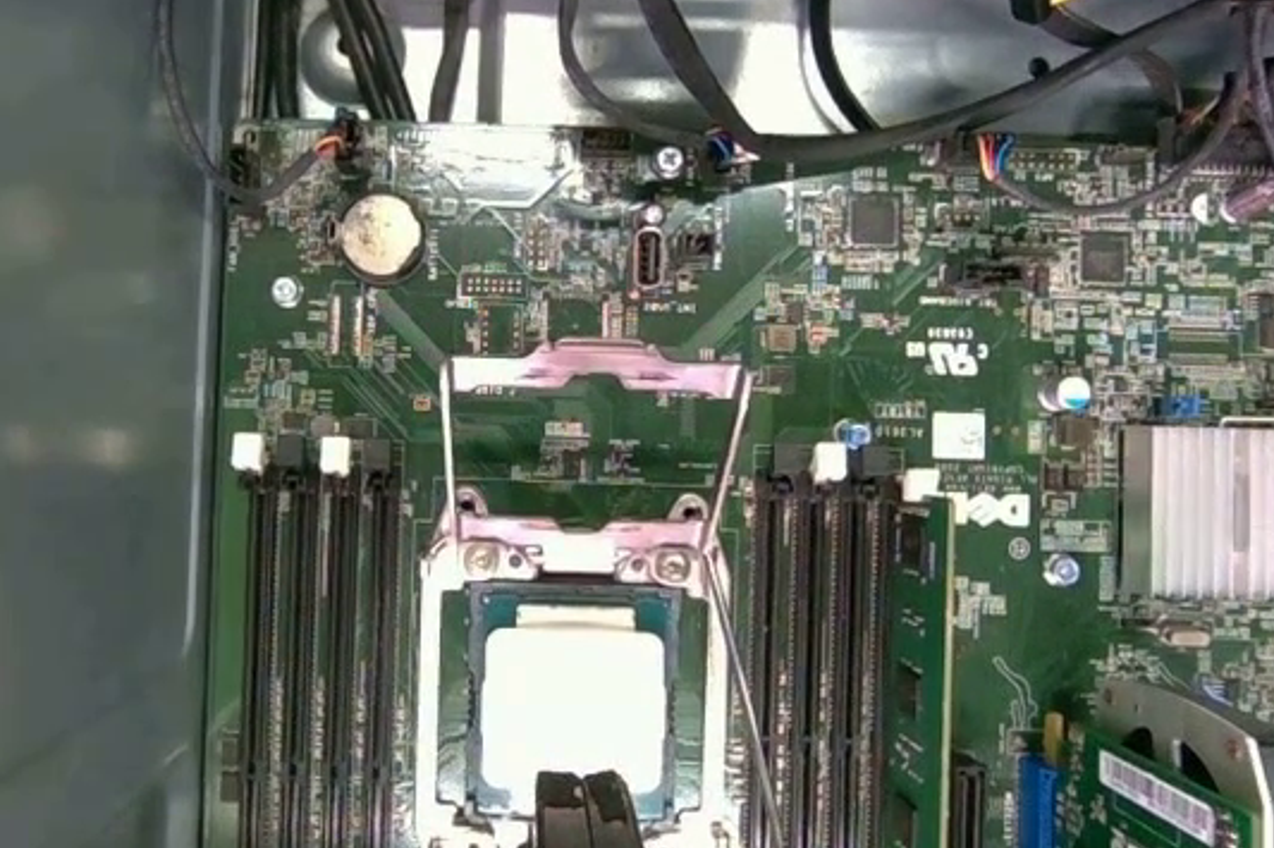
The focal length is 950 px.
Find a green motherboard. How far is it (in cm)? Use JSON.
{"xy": [947, 352], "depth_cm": 23.6}
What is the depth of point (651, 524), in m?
0.221
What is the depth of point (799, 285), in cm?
23.7
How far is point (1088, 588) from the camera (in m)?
0.233
